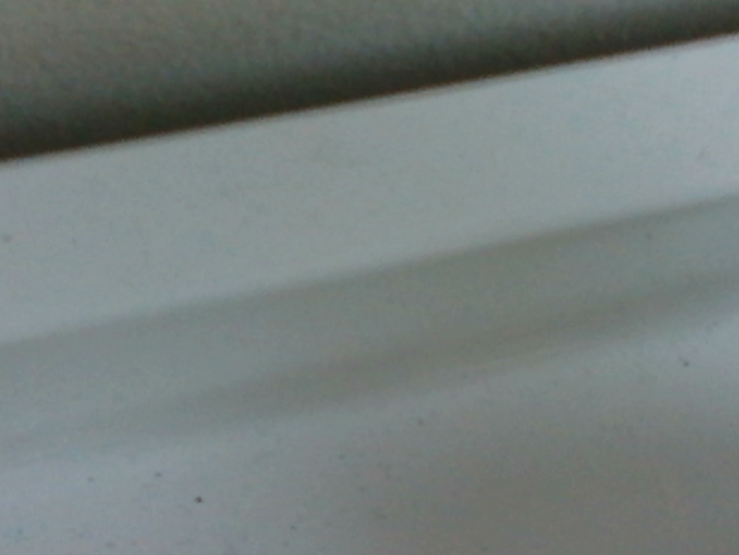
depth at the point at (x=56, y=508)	0.205 m
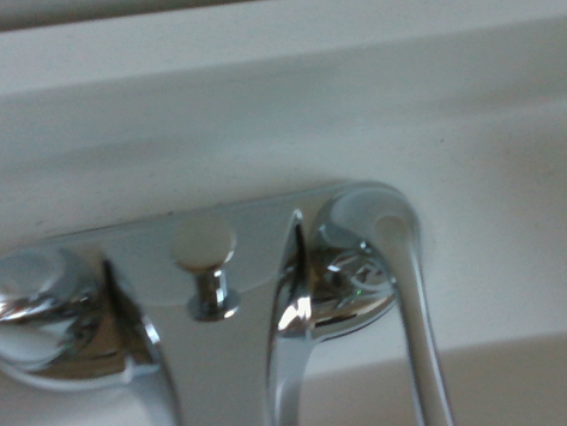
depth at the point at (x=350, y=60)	0.243 m
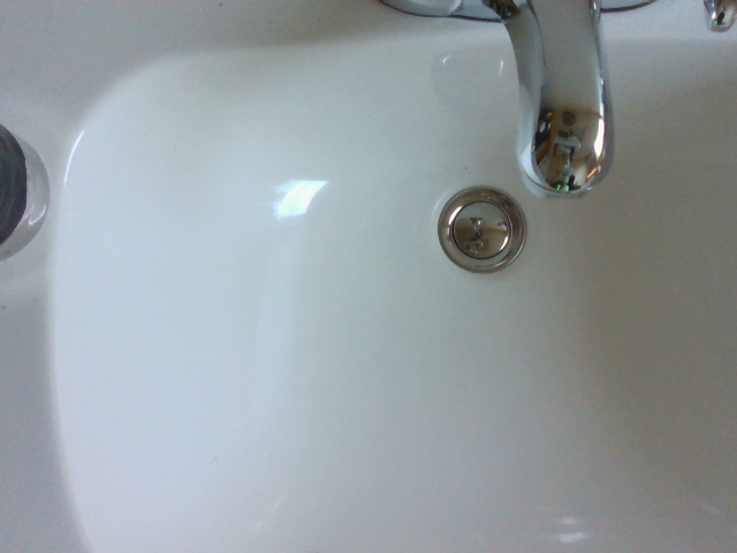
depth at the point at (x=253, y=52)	0.315 m
